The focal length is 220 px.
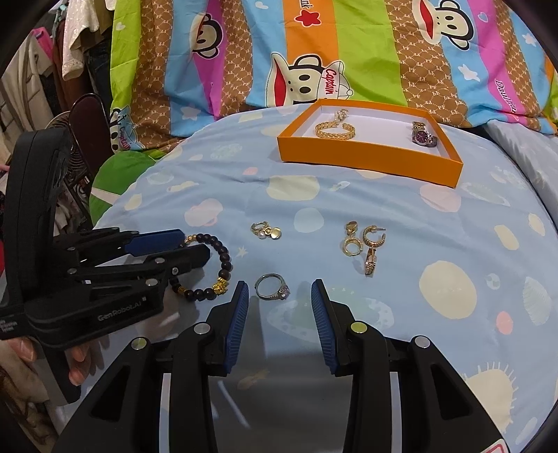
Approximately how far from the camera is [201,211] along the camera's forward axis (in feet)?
0.70

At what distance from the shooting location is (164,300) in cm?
14.9

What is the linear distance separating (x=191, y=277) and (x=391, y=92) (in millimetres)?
522

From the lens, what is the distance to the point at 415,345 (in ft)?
0.20

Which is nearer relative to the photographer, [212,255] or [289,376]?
[289,376]

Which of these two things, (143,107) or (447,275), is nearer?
(447,275)

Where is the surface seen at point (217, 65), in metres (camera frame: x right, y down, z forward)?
(-0.201, -0.543, 0.516)

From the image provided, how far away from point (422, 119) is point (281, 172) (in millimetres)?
290

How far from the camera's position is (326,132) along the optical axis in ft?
0.96

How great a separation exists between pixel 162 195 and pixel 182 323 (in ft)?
0.63

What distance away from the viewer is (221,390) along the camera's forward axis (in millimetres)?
99

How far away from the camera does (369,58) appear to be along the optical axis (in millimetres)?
347

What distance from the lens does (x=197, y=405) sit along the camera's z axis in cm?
4.2

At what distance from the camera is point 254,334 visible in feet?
0.40

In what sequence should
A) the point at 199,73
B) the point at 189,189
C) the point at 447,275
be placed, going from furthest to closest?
the point at 199,73 → the point at 189,189 → the point at 447,275

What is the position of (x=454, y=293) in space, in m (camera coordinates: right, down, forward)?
(0.118, 0.040, 0.107)

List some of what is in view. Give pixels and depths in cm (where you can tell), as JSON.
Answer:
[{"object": "fan", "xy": [59, 122]}, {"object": "silver ring", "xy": [273, 291]}, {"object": "striped monkey-print quilt", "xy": [314, 52], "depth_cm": 39.2}, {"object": "orange tray", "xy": [370, 159], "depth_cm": 20.0}, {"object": "watch", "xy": [423, 136], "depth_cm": 23.5}, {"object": "gold bracelet", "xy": [336, 130]}]

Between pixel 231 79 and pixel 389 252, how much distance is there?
25.80 inches
